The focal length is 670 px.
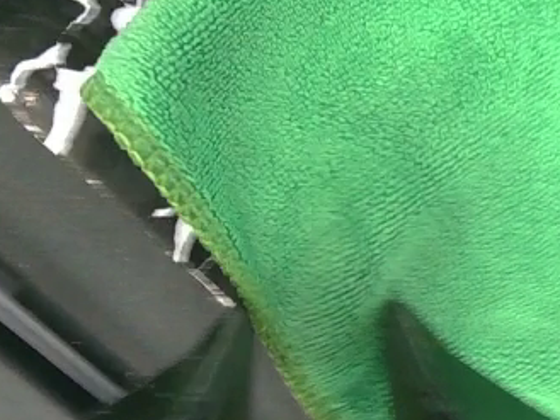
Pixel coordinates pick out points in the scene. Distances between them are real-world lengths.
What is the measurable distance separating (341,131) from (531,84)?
4.0 cm

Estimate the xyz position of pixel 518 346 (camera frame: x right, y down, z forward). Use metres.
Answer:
(0.052, 0.030, 0.141)

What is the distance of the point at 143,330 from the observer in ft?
0.500

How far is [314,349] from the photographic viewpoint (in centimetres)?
14.1

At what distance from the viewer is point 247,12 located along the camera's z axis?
12.8cm

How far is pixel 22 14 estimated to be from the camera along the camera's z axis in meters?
0.138

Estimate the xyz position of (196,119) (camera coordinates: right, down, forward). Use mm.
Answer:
(-15, -17, 128)

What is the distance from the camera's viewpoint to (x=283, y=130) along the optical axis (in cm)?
13.4

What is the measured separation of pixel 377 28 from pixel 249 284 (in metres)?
0.057

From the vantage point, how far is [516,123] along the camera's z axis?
13.4 cm

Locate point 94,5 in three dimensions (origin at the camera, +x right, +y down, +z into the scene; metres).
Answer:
(-0.037, -0.041, 0.138)

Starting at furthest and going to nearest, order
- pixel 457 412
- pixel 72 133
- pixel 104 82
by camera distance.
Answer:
pixel 72 133
pixel 104 82
pixel 457 412

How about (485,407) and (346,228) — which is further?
(346,228)

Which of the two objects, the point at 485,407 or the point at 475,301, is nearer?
the point at 485,407

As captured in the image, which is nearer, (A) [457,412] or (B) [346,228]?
(A) [457,412]

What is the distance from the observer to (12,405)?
154mm

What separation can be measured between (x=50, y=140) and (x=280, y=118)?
0.049 m

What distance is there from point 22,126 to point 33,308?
0.040 m

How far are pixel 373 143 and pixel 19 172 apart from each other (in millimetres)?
75

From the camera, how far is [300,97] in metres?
0.133

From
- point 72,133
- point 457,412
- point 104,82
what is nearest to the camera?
point 457,412

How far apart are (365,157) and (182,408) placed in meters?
0.067

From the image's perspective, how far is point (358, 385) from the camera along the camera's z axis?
0.143 m
